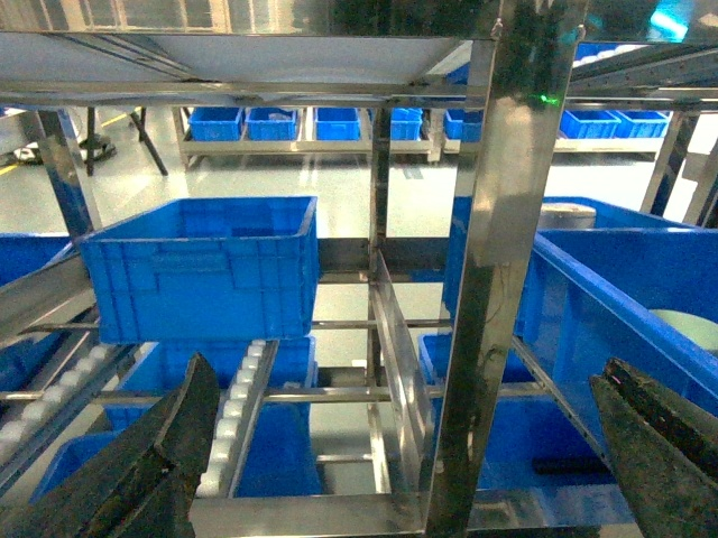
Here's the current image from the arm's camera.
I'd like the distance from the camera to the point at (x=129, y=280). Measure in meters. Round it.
0.64
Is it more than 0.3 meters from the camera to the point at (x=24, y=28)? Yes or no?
no
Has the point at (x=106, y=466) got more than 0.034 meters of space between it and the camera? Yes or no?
yes
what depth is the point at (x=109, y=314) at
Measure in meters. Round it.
0.66
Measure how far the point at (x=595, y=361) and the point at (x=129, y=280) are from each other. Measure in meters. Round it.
0.61
